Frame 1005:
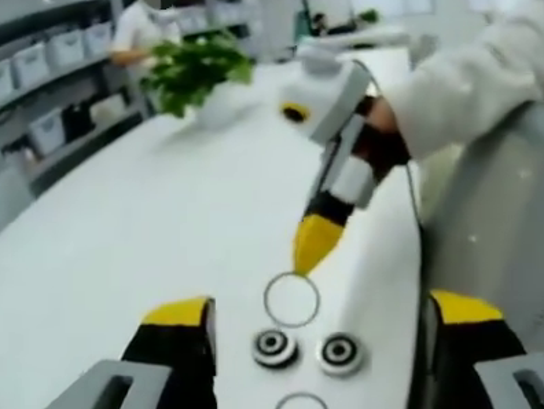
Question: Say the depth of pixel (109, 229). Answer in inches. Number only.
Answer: 21.0

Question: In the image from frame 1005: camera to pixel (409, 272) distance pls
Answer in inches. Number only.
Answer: 11.3

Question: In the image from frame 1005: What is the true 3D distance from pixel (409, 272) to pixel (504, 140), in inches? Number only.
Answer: 6.7

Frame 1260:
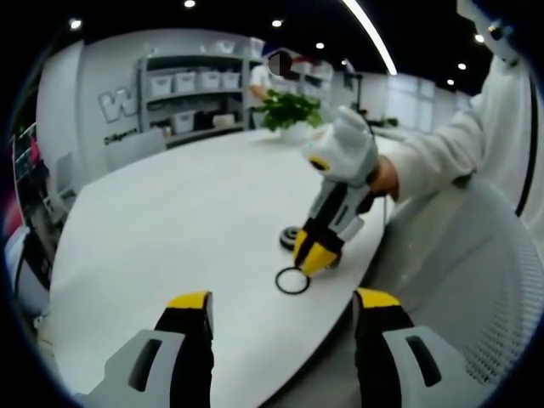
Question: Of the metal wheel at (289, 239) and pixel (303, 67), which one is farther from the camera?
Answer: pixel (303, 67)

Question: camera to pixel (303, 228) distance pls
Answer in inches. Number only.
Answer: 10.1

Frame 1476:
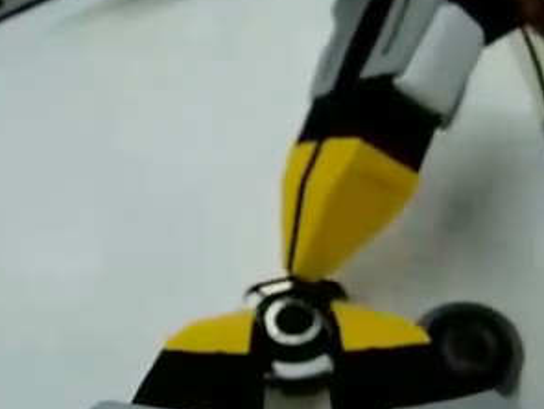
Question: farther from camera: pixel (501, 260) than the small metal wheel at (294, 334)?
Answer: Yes.

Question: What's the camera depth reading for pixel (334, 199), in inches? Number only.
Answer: 4.5

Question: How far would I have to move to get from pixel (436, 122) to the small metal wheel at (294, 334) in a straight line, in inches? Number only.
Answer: 3.2

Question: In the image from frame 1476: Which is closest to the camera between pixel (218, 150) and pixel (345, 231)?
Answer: pixel (345, 231)

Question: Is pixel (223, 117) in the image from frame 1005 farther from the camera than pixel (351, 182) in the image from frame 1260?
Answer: Yes.

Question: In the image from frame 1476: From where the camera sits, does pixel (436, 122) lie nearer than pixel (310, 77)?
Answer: Yes.

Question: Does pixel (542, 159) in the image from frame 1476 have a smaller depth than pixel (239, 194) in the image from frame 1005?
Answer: Yes.

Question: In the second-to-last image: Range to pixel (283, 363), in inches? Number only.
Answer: 5.2

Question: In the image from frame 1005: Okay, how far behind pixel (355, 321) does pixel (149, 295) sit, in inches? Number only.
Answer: 3.9

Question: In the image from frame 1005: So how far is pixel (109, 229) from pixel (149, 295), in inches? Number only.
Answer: 9.8

